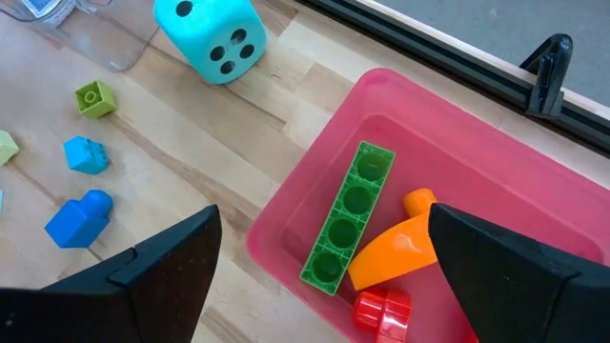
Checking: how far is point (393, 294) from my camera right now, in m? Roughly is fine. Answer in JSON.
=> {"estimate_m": 0.24}
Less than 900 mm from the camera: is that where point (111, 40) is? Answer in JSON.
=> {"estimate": true}
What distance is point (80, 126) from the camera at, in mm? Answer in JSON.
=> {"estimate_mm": 367}
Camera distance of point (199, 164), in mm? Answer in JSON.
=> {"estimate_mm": 331}
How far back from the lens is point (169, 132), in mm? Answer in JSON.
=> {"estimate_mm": 345}
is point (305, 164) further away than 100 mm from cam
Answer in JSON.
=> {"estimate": true}
